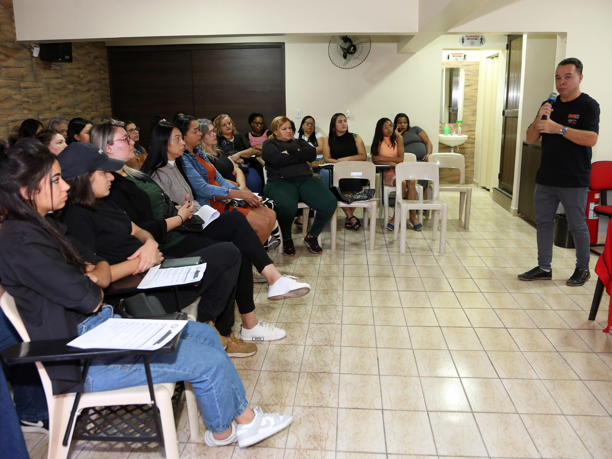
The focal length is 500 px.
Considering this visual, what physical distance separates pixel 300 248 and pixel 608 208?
2.62m

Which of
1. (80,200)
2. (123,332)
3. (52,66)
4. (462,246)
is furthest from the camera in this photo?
(52,66)

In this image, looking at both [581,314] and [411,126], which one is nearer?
[581,314]

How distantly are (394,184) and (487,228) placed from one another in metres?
1.05

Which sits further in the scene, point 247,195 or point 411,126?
point 411,126

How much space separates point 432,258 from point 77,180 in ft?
9.87

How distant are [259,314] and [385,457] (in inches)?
56.1

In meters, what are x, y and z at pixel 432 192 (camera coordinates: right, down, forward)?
(1.24, -0.36, 4.84)

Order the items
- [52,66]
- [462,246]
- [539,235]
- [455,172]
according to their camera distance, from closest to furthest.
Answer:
[539,235] < [462,246] < [52,66] < [455,172]

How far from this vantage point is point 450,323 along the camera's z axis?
9.45ft

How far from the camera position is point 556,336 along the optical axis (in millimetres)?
2676

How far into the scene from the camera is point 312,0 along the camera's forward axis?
4.69 meters

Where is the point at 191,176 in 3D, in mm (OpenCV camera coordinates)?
(-758, -347, 3280)

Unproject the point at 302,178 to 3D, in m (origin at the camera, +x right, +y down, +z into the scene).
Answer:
(-0.03, -0.45, 4.36)

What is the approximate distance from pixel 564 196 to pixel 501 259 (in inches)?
35.4

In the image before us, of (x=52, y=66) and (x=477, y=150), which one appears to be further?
(x=477, y=150)

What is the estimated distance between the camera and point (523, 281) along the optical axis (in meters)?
3.52

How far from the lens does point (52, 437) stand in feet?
5.05

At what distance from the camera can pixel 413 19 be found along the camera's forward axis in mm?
4703

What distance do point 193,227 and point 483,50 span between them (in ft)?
18.6

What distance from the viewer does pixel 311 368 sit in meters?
2.41

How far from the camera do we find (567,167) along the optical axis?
3209 millimetres

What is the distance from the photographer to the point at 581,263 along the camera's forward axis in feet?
11.0
